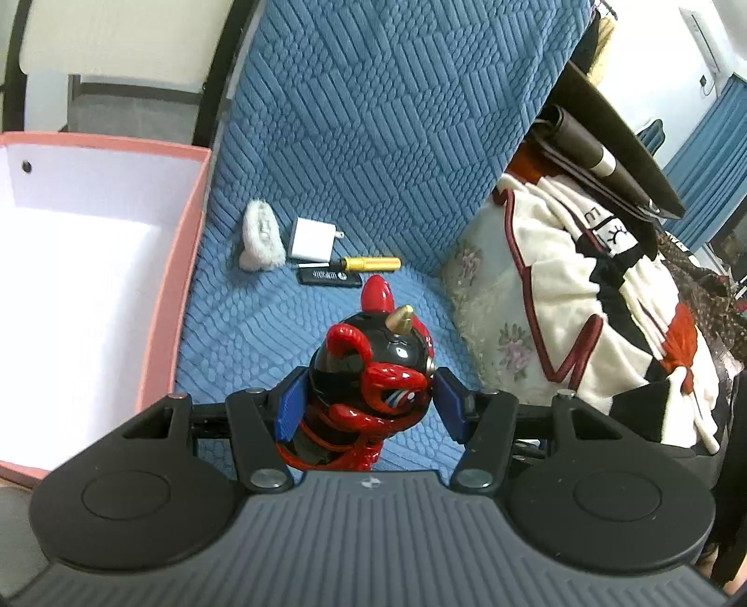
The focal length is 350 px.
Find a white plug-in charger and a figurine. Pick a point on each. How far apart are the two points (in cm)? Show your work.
White plug-in charger: pixel (312, 239), depth ≈ 45.0 cm
Figurine: pixel (372, 370), depth ≈ 11.8 cm
Difference in the image plane ≈ 12.6 cm
Depth difference = 45.0 - 11.8 = 33.2 cm
Total distance = sqrt(difference in the image plane^2 + depth difference^2) = sqrt(12.6^2 + 33.2^2) = 35.5 cm
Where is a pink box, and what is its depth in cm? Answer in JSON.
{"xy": [102, 220], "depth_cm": 34.5}
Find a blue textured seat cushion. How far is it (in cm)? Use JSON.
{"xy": [379, 119], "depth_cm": 37.4}
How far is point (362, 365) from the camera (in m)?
0.123
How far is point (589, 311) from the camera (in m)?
0.359
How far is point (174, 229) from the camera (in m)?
0.392
